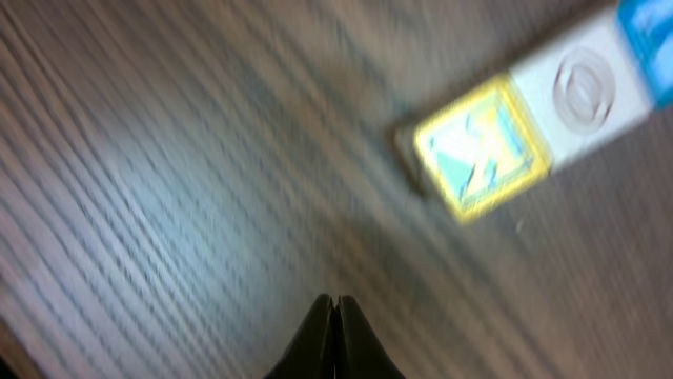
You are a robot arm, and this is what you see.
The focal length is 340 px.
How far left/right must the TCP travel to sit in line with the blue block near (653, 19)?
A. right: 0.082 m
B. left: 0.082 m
A
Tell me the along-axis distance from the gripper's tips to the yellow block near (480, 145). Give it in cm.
1.9 cm
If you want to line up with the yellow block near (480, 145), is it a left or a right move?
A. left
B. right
B
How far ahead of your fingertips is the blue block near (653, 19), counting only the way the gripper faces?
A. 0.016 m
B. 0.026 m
B
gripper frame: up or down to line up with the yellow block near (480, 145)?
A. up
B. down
A
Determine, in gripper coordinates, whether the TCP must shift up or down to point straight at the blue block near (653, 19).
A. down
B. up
B
